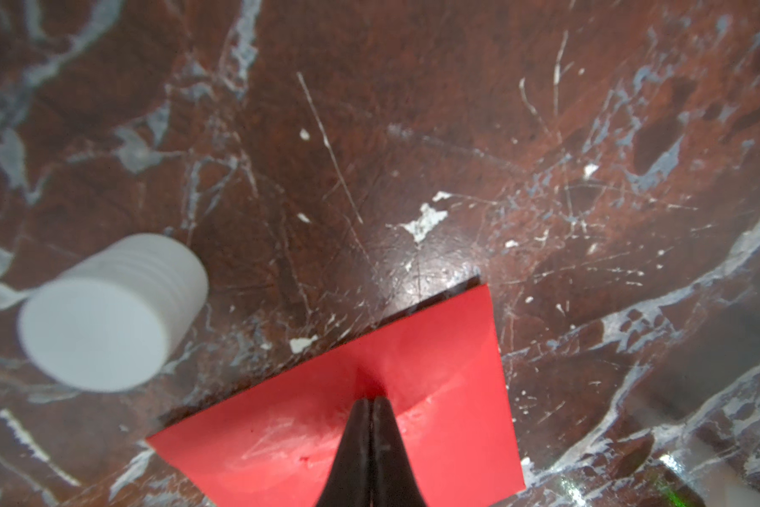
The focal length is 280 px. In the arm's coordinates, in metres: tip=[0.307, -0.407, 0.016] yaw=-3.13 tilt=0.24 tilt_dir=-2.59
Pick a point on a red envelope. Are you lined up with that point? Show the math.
Red envelope: at (253, 449)
Going straight down, the gripper lands at: (369, 403)
Offset right in the picture ≈ -0.039 m
Offset up in the picture ≈ -0.009 m
Picture right, in the arm's axes = (cos(yaw), sin(yaw)) = (cos(-3.13), sin(-3.13)) = (-1.000, -0.012)
Picture up, in the arm's axes = (-sin(yaw), cos(yaw)) = (0.012, -1.000)
Move = offset right × picture right + offset up × picture up = -0.039 × (-1.000, -0.012) + (-0.009) × (0.012, -1.000) = (0.039, 0.009) m
Goal = tip + move = (0.307, -0.407) + (0.039, 0.009) = (0.346, -0.398) m
Length of the move = √(0.039² + 0.009²) = 0.040 m
Lined up (within 0.02 m)? 0.040 ≥ 0.02, so no
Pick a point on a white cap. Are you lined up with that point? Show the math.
White cap: at (104, 323)
Going straight down, the gripper lands at: (369, 403)
Offset right in the picture ≈ -0.053 m
Offset up in the picture ≈ 0.052 m
Picture right, in the arm's axes = (cos(yaw), sin(yaw)) = (cos(-3.13), sin(-3.13)) = (-1.000, -0.012)
Picture up, in the arm's axes = (-sin(yaw), cos(yaw)) = (0.012, -1.000)
Move = offset right × picture right + offset up × picture up = -0.053 × (-1.000, -0.012) + 0.052 × (0.012, -1.000) = (0.054, -0.051) m
Goal = tip + move = (0.307, -0.407) + (0.054, -0.051) = (0.361, -0.458) m
Length of the move = √(0.054² + (-0.051)²) = 0.074 m
Lined up (within 0.02 m)? 0.074 ≥ 0.02, so no
